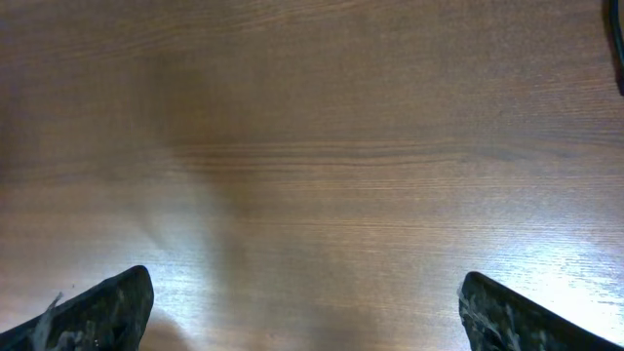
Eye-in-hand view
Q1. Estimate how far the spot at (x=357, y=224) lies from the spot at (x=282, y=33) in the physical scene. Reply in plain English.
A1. Straight line: 24.3 centimeters.

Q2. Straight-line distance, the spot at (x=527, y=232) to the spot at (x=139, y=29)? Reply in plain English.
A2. Best guess: 53.6 centimeters.

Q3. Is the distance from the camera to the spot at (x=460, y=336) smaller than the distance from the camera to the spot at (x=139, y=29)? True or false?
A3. true

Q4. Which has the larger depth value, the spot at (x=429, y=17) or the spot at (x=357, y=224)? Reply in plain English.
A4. The spot at (x=357, y=224) is more distant.

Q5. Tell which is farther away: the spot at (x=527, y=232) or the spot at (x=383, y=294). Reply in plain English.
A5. The spot at (x=383, y=294).

